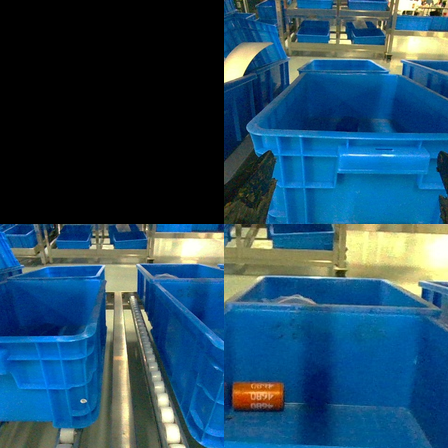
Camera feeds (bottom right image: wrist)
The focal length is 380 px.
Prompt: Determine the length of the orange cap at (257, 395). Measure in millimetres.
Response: Best guess, 80 mm.

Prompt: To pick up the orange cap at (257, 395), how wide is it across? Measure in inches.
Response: About 1.7 in across.

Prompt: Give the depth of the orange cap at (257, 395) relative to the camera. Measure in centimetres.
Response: Maybe 58.4 cm.

